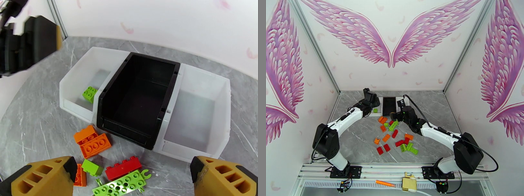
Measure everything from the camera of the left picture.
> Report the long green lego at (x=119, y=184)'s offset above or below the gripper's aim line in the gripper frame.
Down 135 millimetres
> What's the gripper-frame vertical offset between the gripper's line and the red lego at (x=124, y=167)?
Down 119 millimetres
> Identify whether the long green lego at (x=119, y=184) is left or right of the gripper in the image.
Left
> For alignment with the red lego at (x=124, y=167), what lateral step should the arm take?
Left 17 millimetres
